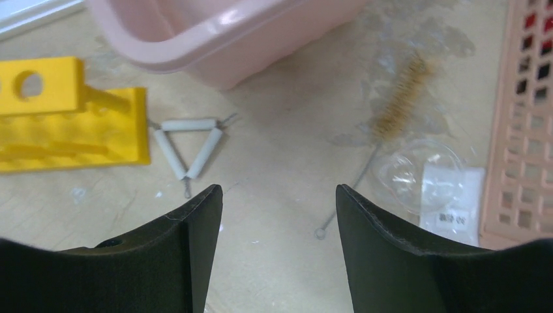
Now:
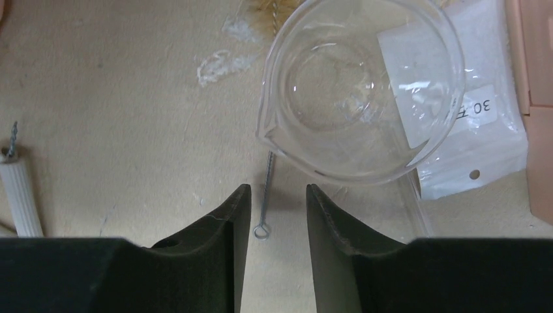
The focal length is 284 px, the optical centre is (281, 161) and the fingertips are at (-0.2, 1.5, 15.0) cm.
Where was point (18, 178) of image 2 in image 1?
[216, 137]
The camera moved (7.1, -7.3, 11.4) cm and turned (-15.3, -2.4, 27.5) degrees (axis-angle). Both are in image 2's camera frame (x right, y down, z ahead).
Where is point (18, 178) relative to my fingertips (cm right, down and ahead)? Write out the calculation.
In image 1: (216, 137)
Lens distortion: small
With the camera's turn undone = (216, 137) rotated by (15.3, 2.4, -27.5) degrees = (203, 93)
Disparity in x = 203 - 18 = 185 px
Pixels from centre = 203 - 281 = -78 px
Depth = (focal length * move right - pixels from centre * move ahead) / disparity = (284 * 7.1 - (-78) * 11.4) / 185 = (2016.4 - (-889.2)) / 185 = 2905.6 / 185 = 15.7 cm
Right of the camera ~ -14.8 cm
Down from the camera ~ 1.0 cm
Offset = (right, down, depth) - fingertips = (-14.8, 1.0, 15.7) - (-0.2, 1.5, 15.0) = (-14.6, -0.5, 0.7) cm
Between the fingers? no
